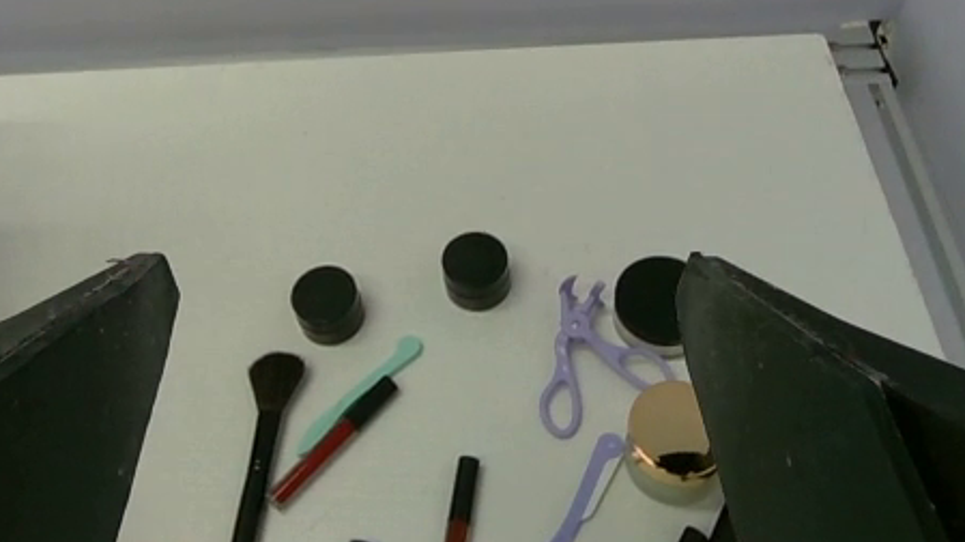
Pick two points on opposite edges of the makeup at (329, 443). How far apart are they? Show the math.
Real size ≈ 10.1 cm
Opposite edges: (271, 502), (391, 382)
Apparent size = √((391 - 271)² + (502 - 382)²) = 170 px
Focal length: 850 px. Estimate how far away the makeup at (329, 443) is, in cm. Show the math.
Distance = focal length × real size / apparent size = 850 × 10.1 / 170 = 50.5 cm
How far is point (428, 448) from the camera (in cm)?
51.9
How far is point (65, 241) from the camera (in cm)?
66.1
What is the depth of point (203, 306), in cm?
60.8
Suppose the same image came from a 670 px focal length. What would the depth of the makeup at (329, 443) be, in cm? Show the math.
Distance = focal length × real size / apparent size = 670 × 10.1 / 170 = 39.8 cm
